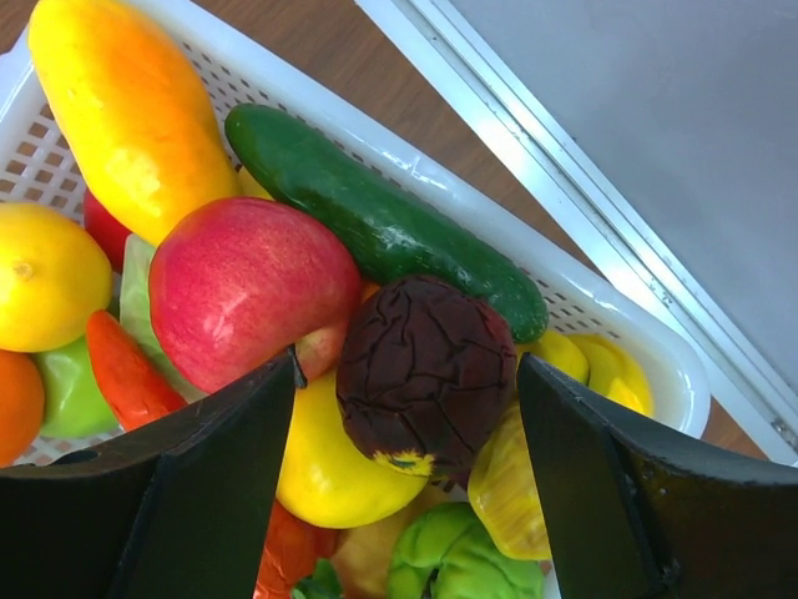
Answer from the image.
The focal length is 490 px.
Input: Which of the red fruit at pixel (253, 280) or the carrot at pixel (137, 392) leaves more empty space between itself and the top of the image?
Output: the carrot
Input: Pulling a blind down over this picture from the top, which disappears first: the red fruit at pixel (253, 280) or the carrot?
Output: the red fruit
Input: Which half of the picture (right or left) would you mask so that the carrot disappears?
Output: left
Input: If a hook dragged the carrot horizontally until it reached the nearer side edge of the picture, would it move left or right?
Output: left
